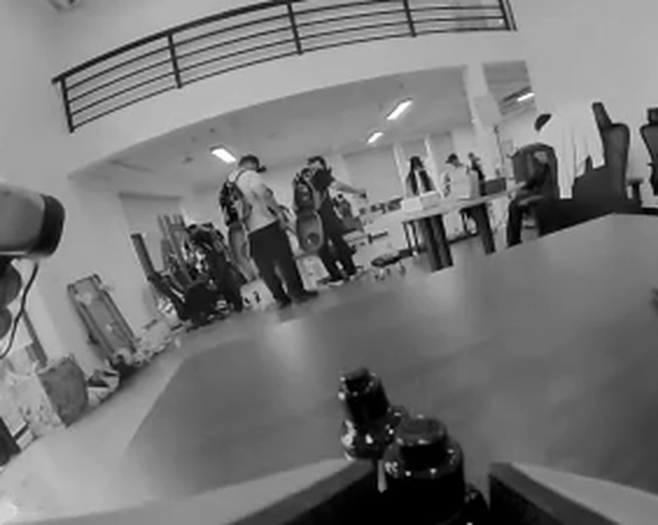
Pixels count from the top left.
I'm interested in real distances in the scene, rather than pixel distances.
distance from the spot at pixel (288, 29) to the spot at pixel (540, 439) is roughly 16 feet
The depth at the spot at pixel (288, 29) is 13 feet.
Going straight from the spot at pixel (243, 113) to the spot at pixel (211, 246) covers 6 feet.
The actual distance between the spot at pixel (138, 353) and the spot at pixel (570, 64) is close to 19 feet.
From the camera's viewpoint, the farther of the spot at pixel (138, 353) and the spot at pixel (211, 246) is the spot at pixel (211, 246).
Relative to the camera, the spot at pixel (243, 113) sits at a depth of 15 feet.
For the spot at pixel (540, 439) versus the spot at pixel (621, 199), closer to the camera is the spot at pixel (540, 439).
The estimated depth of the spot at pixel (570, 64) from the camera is 10 feet.
